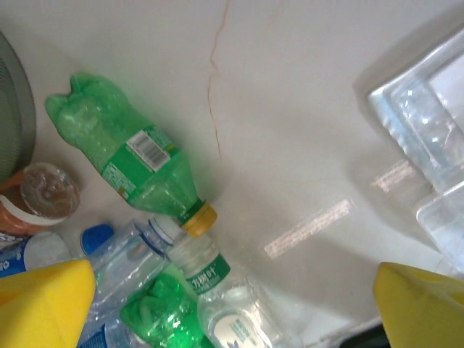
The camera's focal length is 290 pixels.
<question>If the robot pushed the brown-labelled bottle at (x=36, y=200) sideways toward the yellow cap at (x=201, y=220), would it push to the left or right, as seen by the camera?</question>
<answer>Right</answer>
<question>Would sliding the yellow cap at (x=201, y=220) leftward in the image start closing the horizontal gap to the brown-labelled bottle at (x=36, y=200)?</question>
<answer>Yes</answer>
